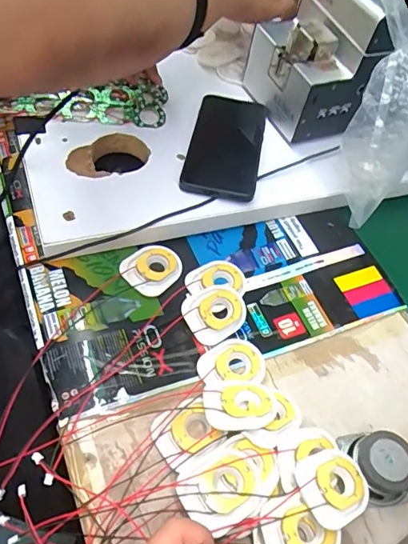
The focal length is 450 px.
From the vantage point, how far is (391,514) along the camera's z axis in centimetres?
34.4

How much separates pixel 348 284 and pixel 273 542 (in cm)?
25.5

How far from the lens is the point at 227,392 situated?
0.363 meters

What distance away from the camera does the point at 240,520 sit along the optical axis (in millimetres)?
305

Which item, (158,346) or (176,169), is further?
(176,169)

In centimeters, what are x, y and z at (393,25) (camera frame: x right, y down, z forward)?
(17.2, -22.4, 41.6)

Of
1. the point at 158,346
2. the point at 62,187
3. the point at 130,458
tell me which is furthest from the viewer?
the point at 62,187

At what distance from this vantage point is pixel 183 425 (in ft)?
1.149

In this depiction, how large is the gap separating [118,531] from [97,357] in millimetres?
134

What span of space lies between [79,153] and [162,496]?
34.9cm

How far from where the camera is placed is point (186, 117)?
0.529 m

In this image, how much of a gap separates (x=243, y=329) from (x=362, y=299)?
0.129 m

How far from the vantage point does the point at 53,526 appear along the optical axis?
30.8 cm

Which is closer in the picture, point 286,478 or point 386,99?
point 286,478

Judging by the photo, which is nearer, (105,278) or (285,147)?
(105,278)

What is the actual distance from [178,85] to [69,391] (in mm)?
391

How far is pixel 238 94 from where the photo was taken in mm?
589

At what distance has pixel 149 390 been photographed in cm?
36.9

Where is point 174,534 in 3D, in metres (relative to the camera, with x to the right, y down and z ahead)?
(-0.017, 0.155, 0.262)

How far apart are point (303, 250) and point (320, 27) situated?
242mm

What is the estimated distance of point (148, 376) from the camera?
0.378 meters

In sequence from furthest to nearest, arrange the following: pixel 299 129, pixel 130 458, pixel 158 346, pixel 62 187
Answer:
1. pixel 299 129
2. pixel 62 187
3. pixel 158 346
4. pixel 130 458

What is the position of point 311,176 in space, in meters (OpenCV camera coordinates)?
(0.123, -0.109, 0.517)
